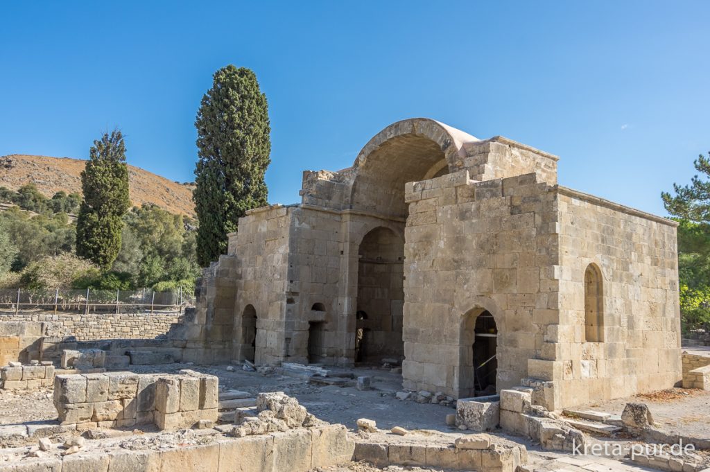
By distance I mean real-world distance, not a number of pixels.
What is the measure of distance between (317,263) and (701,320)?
773 inches

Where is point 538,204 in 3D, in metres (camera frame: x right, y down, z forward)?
(3.29, -0.56, 9.69)

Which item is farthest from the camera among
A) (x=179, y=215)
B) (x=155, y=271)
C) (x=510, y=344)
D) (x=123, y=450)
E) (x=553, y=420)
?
(x=179, y=215)

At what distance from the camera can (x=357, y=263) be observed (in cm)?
1526

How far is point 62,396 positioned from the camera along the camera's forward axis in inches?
276

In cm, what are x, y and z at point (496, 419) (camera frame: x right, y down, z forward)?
(223, 290, 852)

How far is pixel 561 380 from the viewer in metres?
9.06

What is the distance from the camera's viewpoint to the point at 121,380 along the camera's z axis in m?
7.39

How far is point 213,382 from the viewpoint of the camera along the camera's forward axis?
766 centimetres

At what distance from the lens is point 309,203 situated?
14.9 metres

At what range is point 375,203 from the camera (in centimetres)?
1580

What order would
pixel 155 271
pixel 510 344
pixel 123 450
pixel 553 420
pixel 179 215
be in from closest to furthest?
pixel 123 450, pixel 553 420, pixel 510 344, pixel 155 271, pixel 179 215

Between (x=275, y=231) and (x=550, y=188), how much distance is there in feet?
25.9

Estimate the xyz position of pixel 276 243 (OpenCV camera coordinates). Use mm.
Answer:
(-2174, 211, 14922)

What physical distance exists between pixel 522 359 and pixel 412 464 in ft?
12.6

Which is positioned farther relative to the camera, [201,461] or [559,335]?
[559,335]

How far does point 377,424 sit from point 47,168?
83.9m

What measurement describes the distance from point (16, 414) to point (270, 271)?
23.6 feet

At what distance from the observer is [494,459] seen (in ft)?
20.3

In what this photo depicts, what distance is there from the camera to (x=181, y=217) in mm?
58406

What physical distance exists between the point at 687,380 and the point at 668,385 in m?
0.72

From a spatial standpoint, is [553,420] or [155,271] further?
[155,271]
